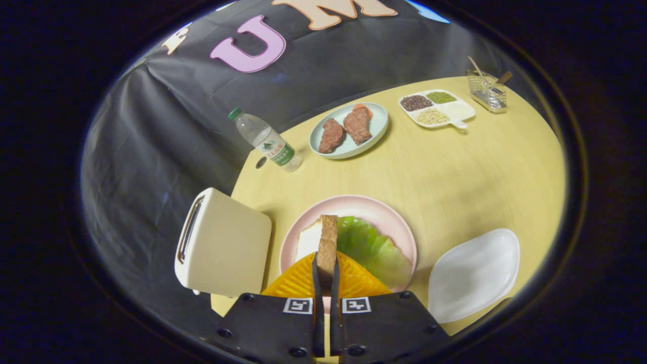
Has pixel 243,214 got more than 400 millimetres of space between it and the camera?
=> No
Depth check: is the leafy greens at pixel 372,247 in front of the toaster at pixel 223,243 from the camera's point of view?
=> Yes
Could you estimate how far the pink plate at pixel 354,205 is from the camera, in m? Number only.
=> 0.253
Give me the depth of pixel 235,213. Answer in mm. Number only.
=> 263
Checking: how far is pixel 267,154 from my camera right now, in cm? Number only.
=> 37.4
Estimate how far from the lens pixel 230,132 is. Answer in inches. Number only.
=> 26.2
